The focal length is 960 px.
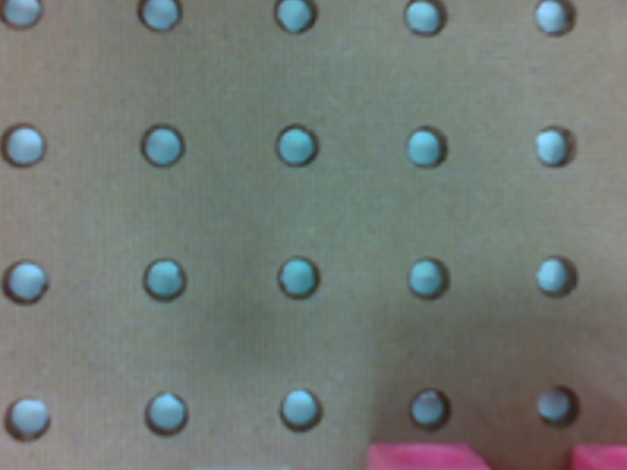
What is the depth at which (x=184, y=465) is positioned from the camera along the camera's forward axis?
0.184m

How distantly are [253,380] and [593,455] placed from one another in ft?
0.216

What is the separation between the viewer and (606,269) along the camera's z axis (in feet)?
0.620

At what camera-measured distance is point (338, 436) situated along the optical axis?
0.186 metres

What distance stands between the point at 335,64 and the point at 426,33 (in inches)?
0.75

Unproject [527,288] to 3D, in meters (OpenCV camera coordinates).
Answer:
(0.042, 0.010, 0.188)

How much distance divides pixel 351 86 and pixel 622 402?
0.082m

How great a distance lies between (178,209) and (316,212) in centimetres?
2.6

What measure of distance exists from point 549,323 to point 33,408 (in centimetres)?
10.0

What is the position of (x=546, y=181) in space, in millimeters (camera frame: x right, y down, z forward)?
(46, -10, 188)

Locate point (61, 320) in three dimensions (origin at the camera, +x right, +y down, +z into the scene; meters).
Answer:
(-0.047, 0.016, 0.182)

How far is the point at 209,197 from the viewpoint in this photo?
18.4 cm

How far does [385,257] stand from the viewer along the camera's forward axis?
18.6 cm

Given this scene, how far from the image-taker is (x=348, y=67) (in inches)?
7.30

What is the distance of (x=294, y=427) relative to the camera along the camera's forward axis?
187 mm

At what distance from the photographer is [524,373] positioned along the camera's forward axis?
18.8 centimetres

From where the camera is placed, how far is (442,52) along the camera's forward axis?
0.187 m

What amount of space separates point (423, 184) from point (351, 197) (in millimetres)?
14
